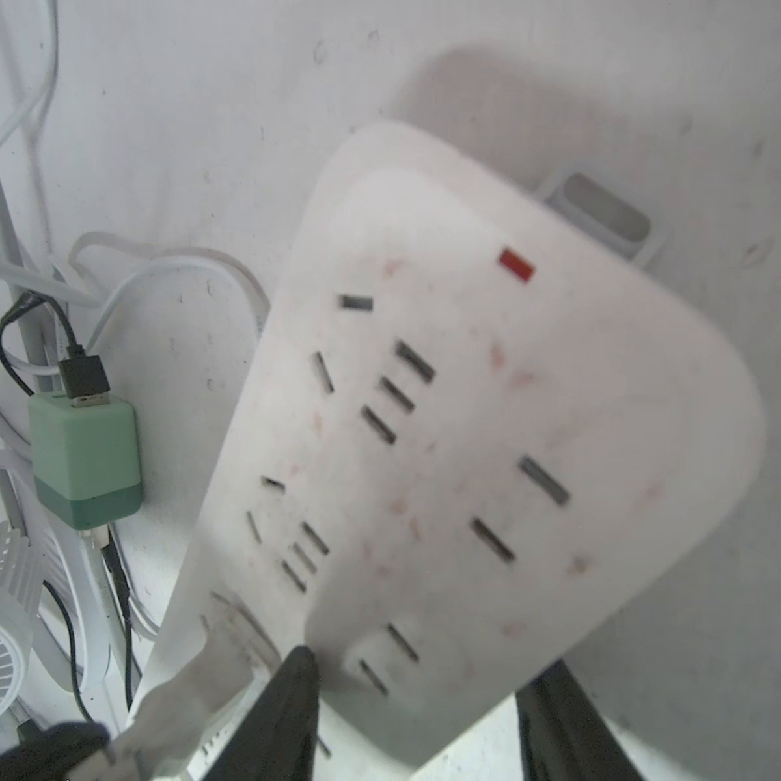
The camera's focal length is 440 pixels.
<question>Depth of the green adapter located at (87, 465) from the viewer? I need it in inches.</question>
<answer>6.3</answer>
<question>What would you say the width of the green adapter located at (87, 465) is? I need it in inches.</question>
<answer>1.7</answer>
